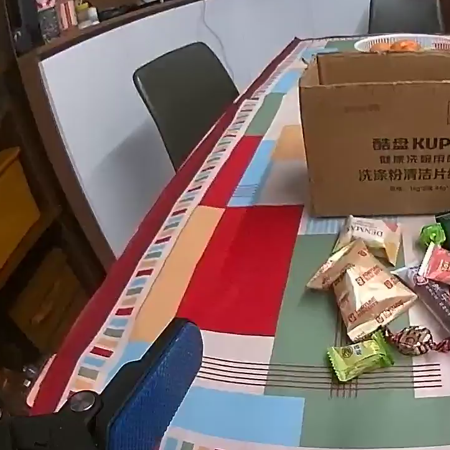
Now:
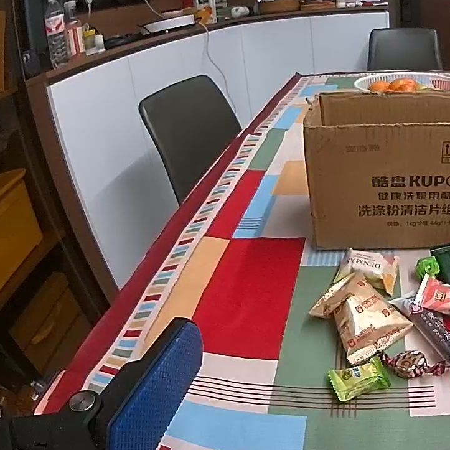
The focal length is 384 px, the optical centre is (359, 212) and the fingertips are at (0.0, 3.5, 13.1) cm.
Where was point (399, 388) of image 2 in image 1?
[403, 366]
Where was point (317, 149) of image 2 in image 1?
[313, 110]
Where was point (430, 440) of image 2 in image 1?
[435, 424]
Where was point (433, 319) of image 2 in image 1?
[439, 291]
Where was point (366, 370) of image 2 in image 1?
[368, 347]
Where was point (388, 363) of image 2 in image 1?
[391, 339]
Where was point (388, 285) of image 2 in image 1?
[391, 254]
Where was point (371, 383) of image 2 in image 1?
[373, 361]
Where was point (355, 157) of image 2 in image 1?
[354, 117]
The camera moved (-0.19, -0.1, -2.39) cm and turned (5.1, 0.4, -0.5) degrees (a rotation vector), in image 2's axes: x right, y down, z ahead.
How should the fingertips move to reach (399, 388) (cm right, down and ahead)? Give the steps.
Same point in image 1: (403, 366)
Lens distortion: too large to triangulate
Depth ≈ 28.4 cm
Right of the camera ≈ 3.2 cm
Down from the camera ≈ 14.1 cm
Offset = (right, down, depth) - fingertips = (3.2, 14.1, 28.4) - (0.0, 3.5, 13.1) = (3.2, 10.6, 15.3) cm
Is that point where the fingertips would close? no
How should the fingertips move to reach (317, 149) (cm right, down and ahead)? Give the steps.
Same point in image 1: (313, 110)
Lens distortion: small
Without the rotation = (313, 110) rotated by (-5.1, -0.4, 0.5) degrees = (312, 145)
Parallax in x = 312 - 317 = -5 px, too small to triangulate
Depth ≈ 37.8 cm
Right of the camera ≈ -4.3 cm
Down from the camera ≈ -6.3 cm
Offset = (right, down, depth) - fingertips = (-4.3, -6.3, 37.8) - (0.0, 3.5, 13.1) = (-4.3, -9.8, 24.7) cm
Is that point where the fingertips would close? no
